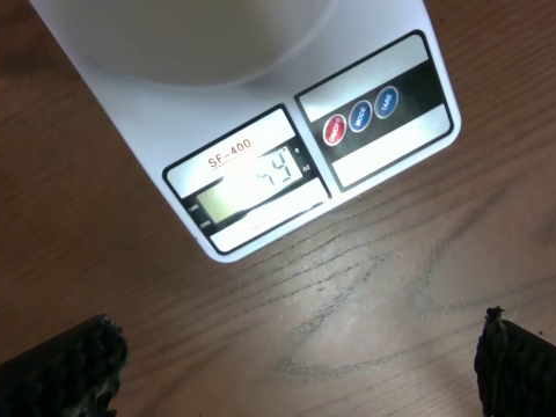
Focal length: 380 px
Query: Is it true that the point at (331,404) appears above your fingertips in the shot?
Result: No.
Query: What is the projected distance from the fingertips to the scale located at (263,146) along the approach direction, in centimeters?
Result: Approx. 10.6 cm.
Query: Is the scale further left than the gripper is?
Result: Yes.
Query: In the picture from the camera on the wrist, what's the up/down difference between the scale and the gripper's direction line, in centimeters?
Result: 1.9 cm up.
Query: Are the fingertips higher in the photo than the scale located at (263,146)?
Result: No.
